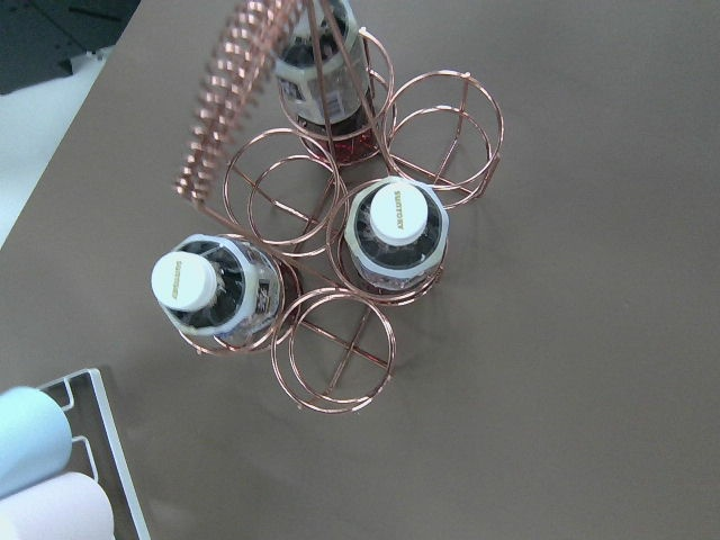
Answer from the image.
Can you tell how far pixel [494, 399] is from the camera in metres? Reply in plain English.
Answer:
Close to 0.455 m.
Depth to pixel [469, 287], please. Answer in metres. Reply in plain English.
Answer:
Somewhere near 0.469 m.
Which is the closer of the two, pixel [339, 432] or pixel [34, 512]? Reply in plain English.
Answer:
It's pixel [34, 512].
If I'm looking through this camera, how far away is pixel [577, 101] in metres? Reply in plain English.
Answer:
Pixel [577, 101] sits about 0.481 m away.
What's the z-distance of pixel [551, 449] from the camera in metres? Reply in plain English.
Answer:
0.445 m from the camera.
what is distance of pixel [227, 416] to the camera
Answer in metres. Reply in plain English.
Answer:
Pixel [227, 416] sits about 0.477 m away.
